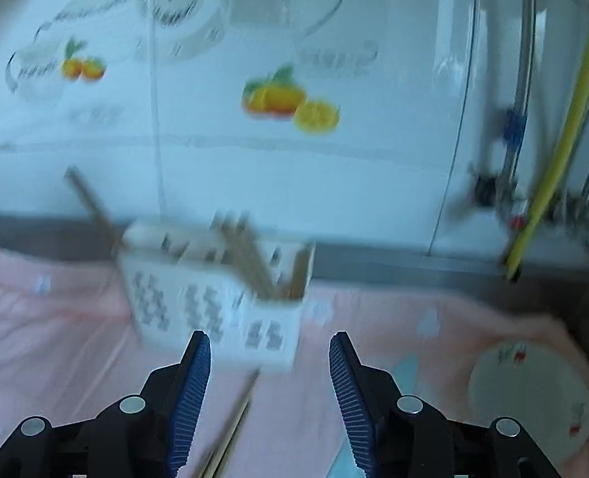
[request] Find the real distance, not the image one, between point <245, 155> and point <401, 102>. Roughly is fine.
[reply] 18 centimeters
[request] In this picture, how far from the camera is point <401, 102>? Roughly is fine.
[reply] 32 centimeters
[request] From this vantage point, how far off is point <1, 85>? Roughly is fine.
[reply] 31 centimeters
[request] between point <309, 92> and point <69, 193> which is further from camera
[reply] point <69, 193>
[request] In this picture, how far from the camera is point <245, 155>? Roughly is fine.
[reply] 36 centimeters
